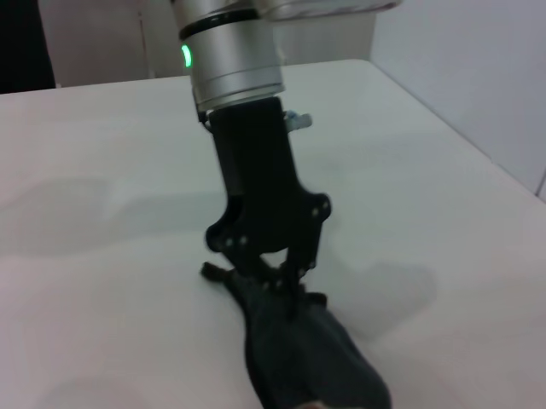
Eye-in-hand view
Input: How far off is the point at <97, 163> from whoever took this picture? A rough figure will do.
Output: 23 inches
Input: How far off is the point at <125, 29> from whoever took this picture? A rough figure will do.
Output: 59 inches
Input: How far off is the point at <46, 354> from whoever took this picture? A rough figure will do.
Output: 15 inches
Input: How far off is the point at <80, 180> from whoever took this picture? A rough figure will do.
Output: 21 inches
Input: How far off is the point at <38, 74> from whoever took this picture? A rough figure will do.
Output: 41 inches
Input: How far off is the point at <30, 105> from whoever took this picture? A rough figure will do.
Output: 26 inches
